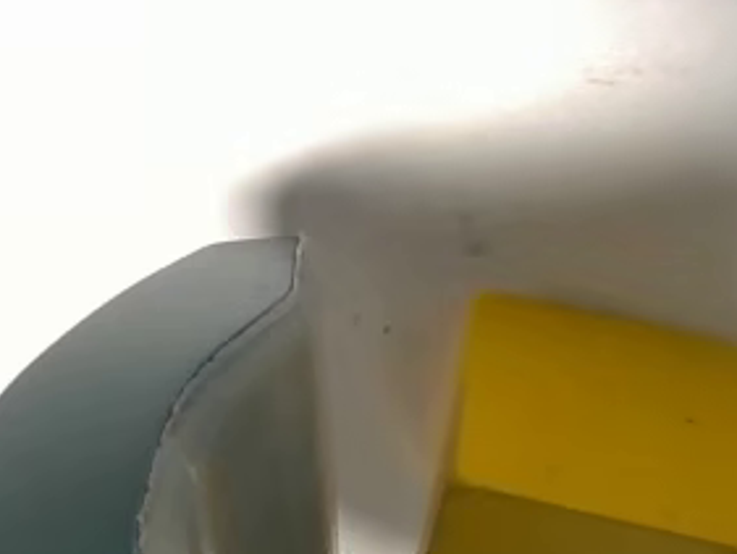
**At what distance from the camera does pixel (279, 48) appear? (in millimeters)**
~134 millimeters

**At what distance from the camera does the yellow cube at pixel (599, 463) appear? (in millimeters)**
~121 millimeters

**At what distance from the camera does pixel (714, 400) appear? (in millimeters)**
~136 millimeters

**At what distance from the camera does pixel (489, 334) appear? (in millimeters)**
~139 millimeters

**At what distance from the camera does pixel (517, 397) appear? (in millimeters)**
~129 millimeters

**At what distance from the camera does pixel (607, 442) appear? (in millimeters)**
~125 millimeters

